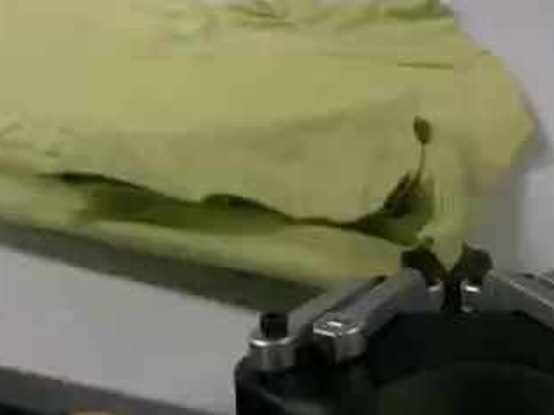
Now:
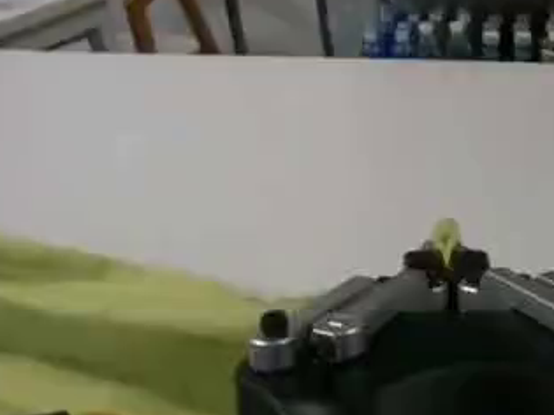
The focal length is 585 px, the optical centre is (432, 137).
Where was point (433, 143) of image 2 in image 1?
out of view
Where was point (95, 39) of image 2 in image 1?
out of view
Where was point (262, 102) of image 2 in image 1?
out of view
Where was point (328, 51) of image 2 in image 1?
out of view
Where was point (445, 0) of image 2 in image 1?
out of view
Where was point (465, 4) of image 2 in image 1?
out of view
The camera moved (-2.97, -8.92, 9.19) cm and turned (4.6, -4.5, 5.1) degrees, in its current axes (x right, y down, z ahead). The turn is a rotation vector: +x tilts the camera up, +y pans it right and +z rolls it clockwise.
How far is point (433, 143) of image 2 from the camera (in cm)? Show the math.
Same point in image 1: out of view, so can't triangulate
Depth: about 46.3 cm
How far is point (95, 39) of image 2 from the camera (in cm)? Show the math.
Same point in image 1: out of view, so can't triangulate
Depth: about 109.9 cm
